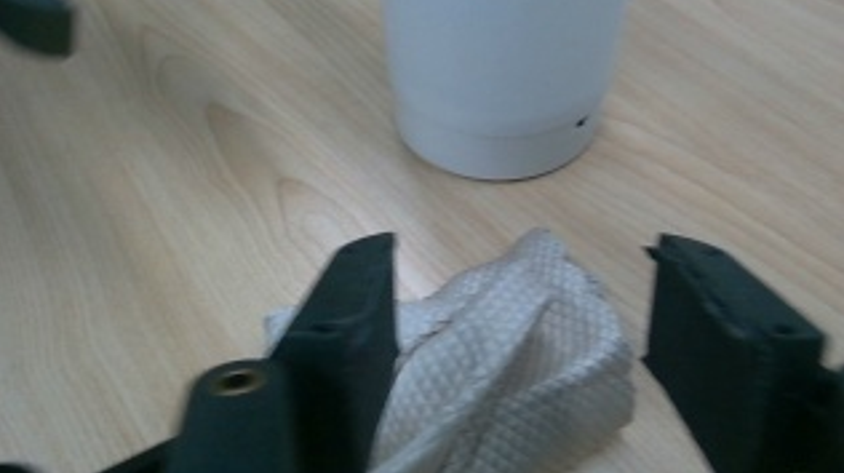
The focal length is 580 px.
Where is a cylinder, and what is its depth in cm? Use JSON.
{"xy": [511, 28], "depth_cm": 16.7}
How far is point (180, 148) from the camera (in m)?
0.224
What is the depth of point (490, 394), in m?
0.103
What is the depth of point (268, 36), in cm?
26.8
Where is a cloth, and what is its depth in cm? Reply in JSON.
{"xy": [498, 372], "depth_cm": 10.2}
